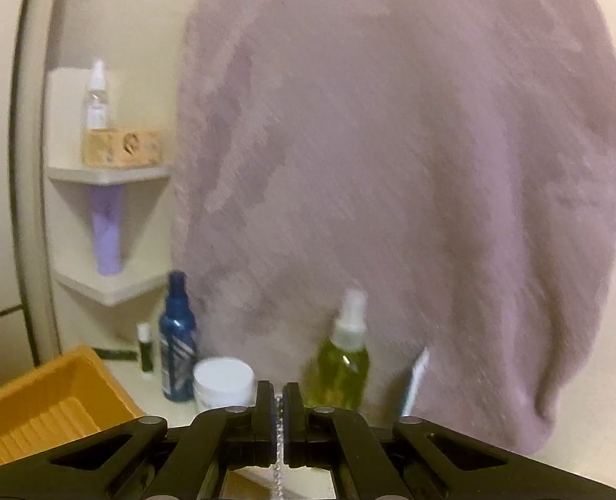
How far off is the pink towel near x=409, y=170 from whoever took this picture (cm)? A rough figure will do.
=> 30 cm.
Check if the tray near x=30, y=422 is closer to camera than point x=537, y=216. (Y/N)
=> N.
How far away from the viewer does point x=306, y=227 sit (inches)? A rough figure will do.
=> 14 in.
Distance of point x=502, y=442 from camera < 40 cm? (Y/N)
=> Y.
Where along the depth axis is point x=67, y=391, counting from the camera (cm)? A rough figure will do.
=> 38 cm.
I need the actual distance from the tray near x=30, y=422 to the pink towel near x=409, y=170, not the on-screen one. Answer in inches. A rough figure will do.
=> 18 in.
